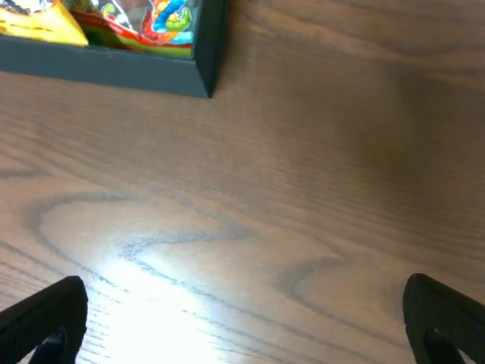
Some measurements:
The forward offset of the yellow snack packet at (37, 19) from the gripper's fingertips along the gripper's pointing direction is 179mm.
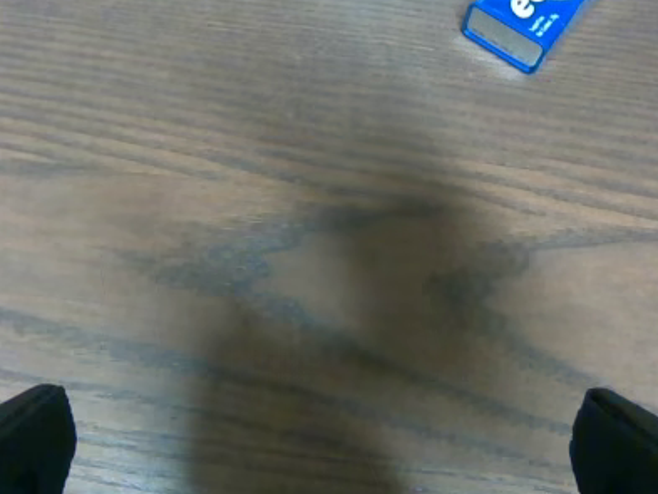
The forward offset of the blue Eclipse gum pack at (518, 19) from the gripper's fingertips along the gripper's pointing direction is 171mm.
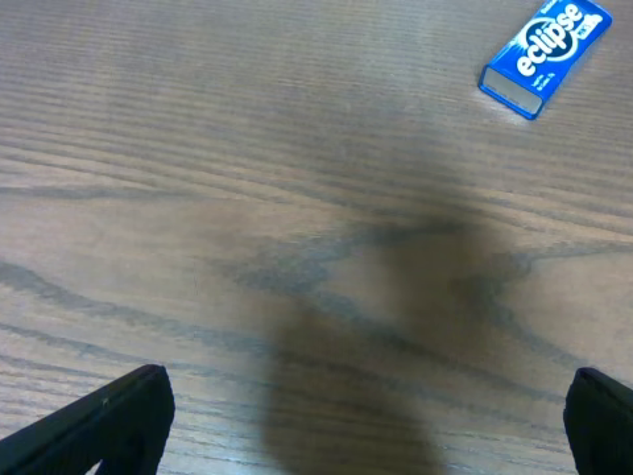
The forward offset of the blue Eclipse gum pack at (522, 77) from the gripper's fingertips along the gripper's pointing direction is 170mm.
